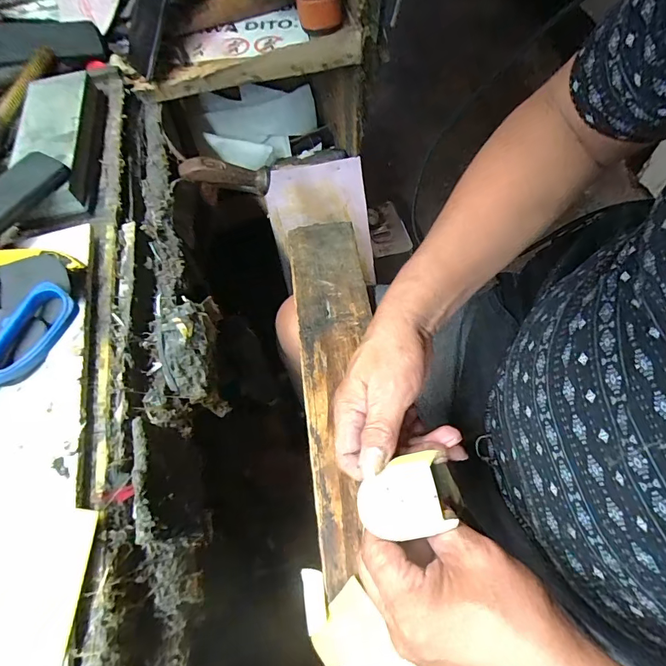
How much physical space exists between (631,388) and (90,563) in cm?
32.5

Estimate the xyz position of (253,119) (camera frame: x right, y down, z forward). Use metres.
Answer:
(-0.130, -0.349, 0.671)

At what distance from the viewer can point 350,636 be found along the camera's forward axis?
308mm

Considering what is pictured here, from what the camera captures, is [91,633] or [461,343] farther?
[461,343]

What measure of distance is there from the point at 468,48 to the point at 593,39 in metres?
1.527

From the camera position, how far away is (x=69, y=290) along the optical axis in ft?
0.986

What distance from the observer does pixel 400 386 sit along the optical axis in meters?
0.282

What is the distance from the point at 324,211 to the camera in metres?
0.743

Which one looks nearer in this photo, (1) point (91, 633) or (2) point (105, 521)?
(1) point (91, 633)

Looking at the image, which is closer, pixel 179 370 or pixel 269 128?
pixel 179 370

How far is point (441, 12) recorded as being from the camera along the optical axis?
1.302 m

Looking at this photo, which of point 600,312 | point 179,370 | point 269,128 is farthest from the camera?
point 269,128

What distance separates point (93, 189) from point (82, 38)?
0.251 m

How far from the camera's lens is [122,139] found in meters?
0.426

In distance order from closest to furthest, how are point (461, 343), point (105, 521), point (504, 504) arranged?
point (105, 521) < point (504, 504) < point (461, 343)

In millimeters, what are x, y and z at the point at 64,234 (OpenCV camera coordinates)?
(-226, -83, 345)

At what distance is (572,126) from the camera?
316mm

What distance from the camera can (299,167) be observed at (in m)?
0.688

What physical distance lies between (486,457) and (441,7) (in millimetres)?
1457

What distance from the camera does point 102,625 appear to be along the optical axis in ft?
0.725

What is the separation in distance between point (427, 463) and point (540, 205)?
226 mm

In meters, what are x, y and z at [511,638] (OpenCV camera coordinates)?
(0.090, 0.154, 0.206)

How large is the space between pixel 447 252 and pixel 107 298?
272 millimetres
